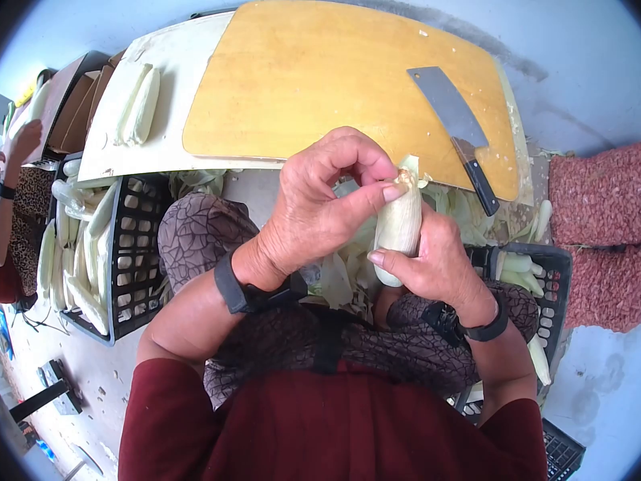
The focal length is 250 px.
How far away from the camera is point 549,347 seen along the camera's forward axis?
0.399 metres

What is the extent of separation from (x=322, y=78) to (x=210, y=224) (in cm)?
27.9

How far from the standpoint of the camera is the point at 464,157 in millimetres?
331

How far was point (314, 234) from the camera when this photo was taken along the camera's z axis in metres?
0.166

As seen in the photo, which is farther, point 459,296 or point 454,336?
point 454,336

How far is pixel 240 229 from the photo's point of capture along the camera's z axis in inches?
10.57

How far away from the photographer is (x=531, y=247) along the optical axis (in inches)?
15.43

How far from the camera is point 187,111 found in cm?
32.9

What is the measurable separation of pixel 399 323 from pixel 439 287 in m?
0.322

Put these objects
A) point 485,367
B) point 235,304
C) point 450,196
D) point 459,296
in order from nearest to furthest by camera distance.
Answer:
1. point 235,304
2. point 459,296
3. point 485,367
4. point 450,196

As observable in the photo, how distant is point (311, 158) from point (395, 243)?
116mm

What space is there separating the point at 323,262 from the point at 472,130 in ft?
1.454

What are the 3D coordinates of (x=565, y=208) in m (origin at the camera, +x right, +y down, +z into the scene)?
(0.857, -0.115, 0.533)

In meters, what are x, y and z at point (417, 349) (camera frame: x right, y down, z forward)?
(0.146, 0.165, 0.326)

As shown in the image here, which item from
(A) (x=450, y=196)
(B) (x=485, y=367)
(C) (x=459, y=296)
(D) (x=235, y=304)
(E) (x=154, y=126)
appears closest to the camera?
(D) (x=235, y=304)

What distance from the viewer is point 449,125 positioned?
0.337 m

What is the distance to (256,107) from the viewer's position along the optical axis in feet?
1.046

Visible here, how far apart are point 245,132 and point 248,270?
22.8 cm

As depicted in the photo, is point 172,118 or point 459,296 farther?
point 172,118

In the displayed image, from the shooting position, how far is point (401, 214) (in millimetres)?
191

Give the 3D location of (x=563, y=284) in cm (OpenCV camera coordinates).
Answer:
(64.5, 11.7, 40.4)

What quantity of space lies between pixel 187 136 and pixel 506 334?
50.8cm
